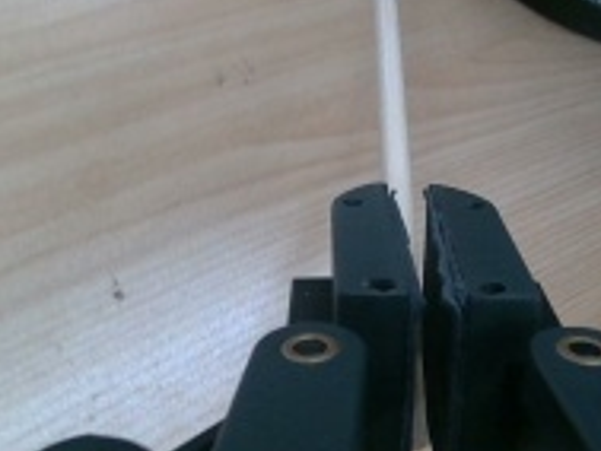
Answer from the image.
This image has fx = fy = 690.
Operator: distance from camera to the stick seen at (389,52) (centimetres)? Number only.
Robot: 23.8
Operator: what depth is the spot at pixel (281,449) at
Answer in centimetres. Number only.
Robot: 6.2
Operator: Compute the depth difference, the spot at pixel (208,71) minus the spot at pixel (195,265). Answer in centimetres. Number only.
Robot: 3.2
Operator: please estimate depth for the spot at pixel (205,176)
Answer in centimetres. Number only.
Robot: 21.4
Operator: Camera-to-spot at pixel (90,106) range (centimetres)? Number only.
Robot: 22.0
Operator: Estimate how far from the lens the spot at pixel (297,23) is. Answer in centimetres. Number only.
Robot: 24.8
